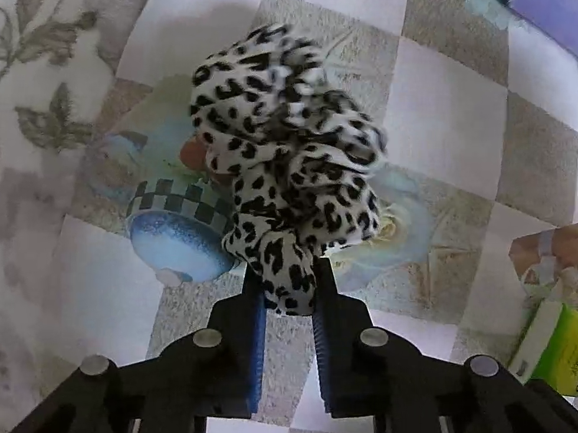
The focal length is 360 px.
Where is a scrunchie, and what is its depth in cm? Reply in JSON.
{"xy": [286, 148], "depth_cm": 11.8}
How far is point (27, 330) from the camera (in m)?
0.122
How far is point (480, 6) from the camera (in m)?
0.168
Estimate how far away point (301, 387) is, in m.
0.135
